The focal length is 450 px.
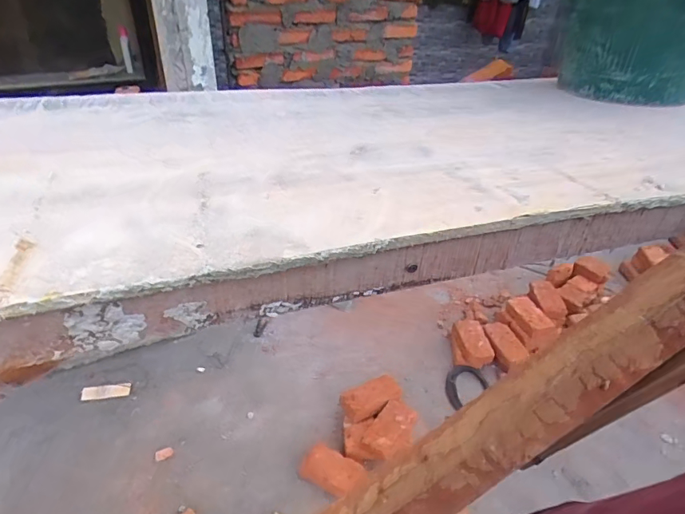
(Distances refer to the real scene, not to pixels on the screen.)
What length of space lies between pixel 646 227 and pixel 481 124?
20.5 cm

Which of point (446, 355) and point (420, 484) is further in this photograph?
point (446, 355)

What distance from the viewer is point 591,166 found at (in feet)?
1.272

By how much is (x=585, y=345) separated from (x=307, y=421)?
1442 mm

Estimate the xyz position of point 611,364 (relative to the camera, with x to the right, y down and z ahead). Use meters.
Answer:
(0.199, 0.080, 0.336)

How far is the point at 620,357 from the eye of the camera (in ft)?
1.103

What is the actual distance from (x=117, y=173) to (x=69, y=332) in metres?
0.144

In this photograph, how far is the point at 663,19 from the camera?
49.4 cm

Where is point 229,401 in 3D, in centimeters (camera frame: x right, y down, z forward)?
(-39.2, 50.3, 157.5)

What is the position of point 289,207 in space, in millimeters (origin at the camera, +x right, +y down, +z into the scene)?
(-36, -34, 307)

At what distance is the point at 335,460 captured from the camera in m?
1.405

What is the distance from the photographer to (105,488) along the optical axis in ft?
4.454

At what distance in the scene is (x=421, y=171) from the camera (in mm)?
364

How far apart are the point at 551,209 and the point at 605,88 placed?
365 mm

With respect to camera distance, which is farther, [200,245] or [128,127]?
[128,127]

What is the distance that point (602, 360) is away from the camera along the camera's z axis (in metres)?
0.336

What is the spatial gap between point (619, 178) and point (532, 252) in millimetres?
110

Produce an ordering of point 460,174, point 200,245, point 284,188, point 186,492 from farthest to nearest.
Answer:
point 186,492 > point 460,174 > point 284,188 > point 200,245

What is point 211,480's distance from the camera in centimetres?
145.0

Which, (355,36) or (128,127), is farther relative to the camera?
(355,36)

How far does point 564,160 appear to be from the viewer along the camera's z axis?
0.399m

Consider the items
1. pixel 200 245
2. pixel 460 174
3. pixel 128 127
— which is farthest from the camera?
pixel 128 127

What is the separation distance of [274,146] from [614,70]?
436mm
